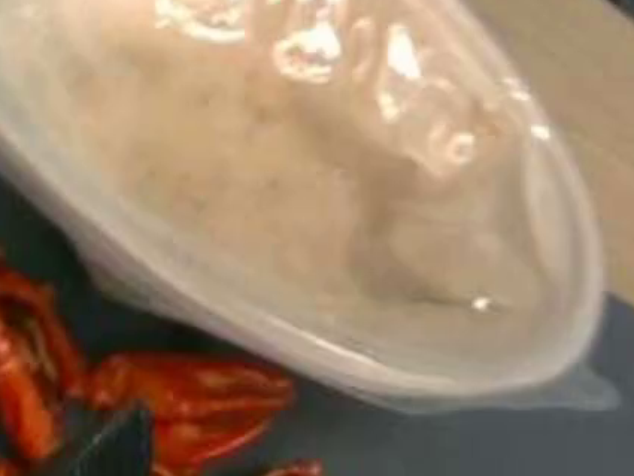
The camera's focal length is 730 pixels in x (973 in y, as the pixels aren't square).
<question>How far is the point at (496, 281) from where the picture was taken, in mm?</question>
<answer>253mm</answer>
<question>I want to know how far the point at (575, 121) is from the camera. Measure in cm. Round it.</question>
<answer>47cm</answer>
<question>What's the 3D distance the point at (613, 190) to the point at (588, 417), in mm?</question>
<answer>162mm</answer>
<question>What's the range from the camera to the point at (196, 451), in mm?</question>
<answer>214mm</answer>
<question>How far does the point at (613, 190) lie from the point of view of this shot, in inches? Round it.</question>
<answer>18in</answer>
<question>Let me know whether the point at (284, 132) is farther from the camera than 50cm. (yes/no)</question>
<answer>no</answer>
